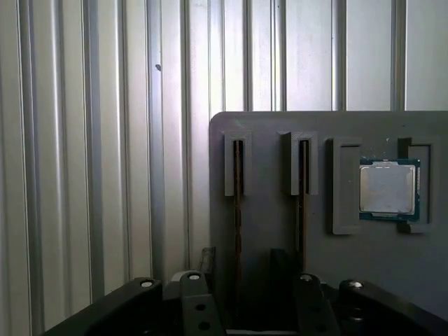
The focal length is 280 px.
How broad is the processor chip at [388, 189]? No need to be exact.
0.03 m

Please compute the straight-line distance between the ram at [238, 203] and the ribbed table at [105, 140]. No need to be exact.
0.09 m

distance camera the grey holder at [266, 211]
No need to be exact.
0.17 m

depth of the ram at [238, 203]
No need to be exact.
0.16 m

